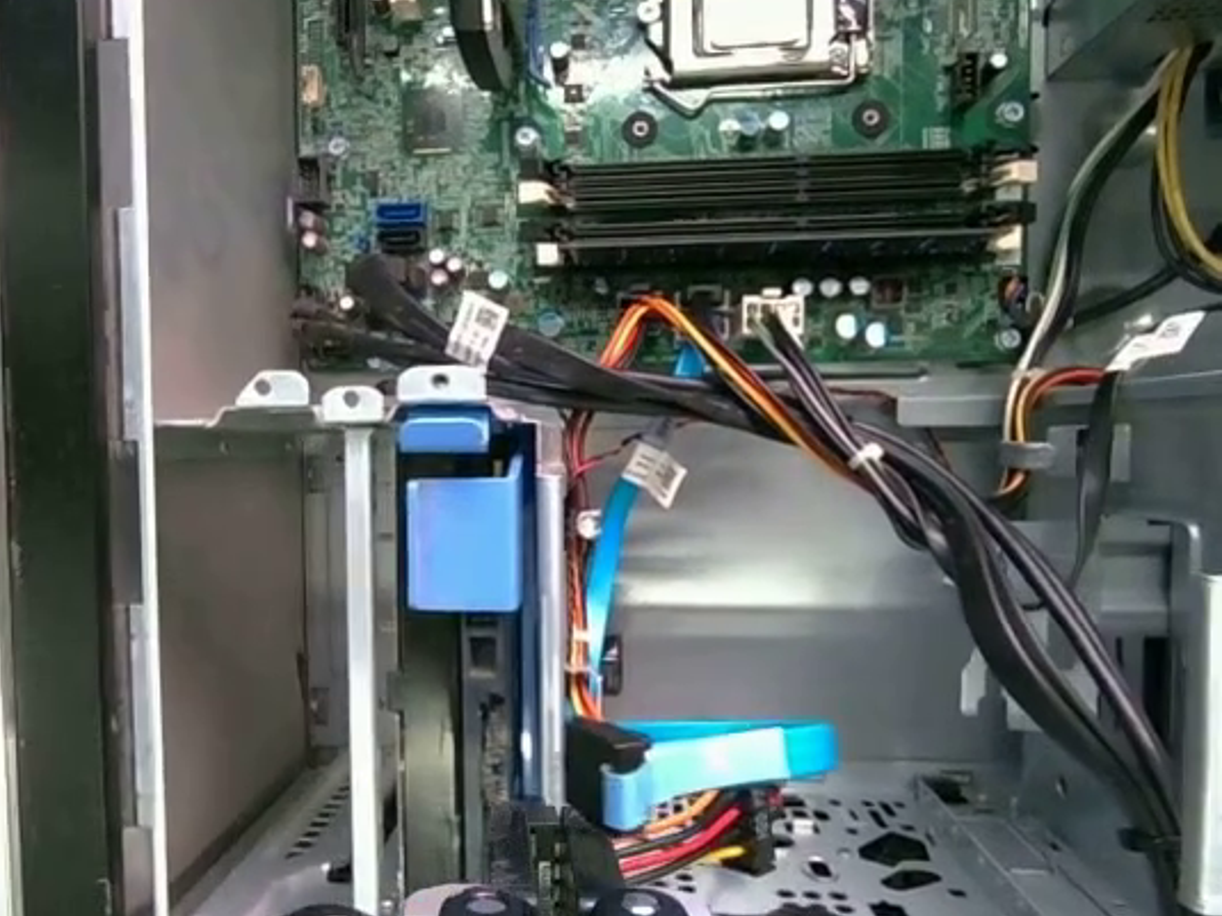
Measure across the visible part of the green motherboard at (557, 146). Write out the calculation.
Real span ≈ 24.0 cm
Opposite edges: (300, 146), (1028, 146)
Span in pixels = 1028 - 300 = 728 px
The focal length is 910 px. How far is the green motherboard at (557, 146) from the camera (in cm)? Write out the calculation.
Distance = focal length · real span / span in pixels = 910 · 24.0 / 728 = 30.0 cm
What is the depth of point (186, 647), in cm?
23.6
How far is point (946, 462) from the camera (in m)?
0.306
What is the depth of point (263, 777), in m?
0.280
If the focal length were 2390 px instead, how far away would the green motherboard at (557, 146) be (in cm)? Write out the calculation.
Distance = focal length · real span / span in pixels = 2390 · 24.0 / 728 = 78.8 cm
